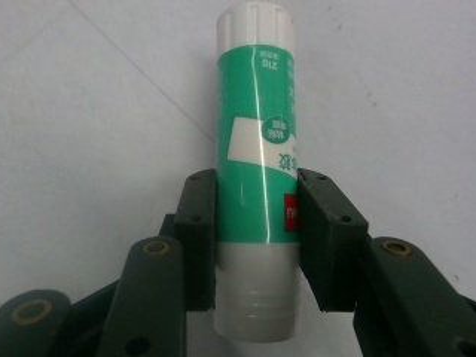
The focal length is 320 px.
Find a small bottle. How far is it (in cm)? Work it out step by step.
Position in the image: (256, 170)
Edge pixels: (217, 171), (296, 171)
Apparent size = 296 - 217 = 79 px
Physical size ≈ 2.0 cm
Depth = focal length * physical size / apparent size = 320 * 2.0 / 79 = 8.1 cm
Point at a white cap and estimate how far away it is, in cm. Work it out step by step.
Position in the image: (255, 23)
Edge pixels: (217, 29), (291, 27)
Apparent size = sqrt((291 - 217)^2 + (29 - 27)^2) = 74 px
Physical size ≈ 2.0 cm
Depth = focal length * physical size / apparent size = 320 * 2.0 / 74 = 8.6 cm
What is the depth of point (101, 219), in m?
0.114
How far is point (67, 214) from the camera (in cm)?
11.4
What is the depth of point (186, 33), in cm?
12.4
